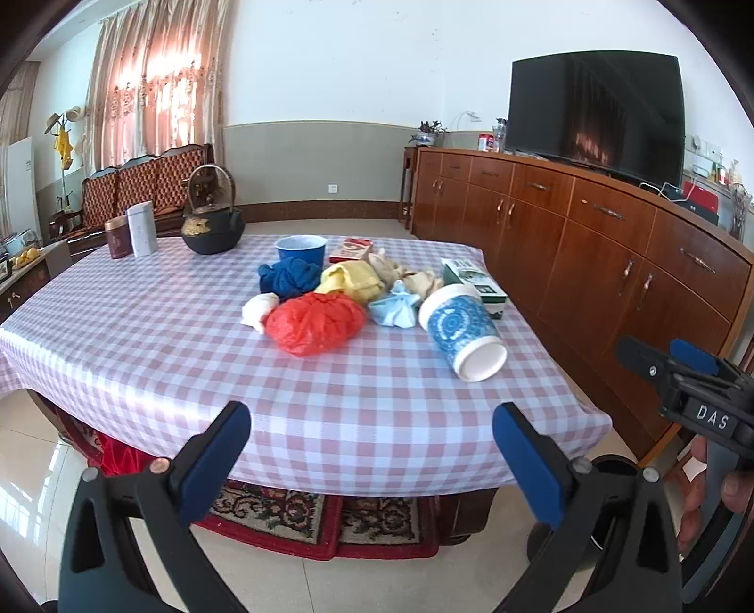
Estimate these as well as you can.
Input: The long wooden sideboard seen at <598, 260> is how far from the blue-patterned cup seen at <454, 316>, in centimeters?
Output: 90.7 cm.
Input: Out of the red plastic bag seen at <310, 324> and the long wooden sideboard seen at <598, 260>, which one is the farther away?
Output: The long wooden sideboard.
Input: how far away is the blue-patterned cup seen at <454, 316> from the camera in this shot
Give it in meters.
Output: 0.269 m.
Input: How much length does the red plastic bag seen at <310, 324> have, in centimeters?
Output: 10.4 cm.
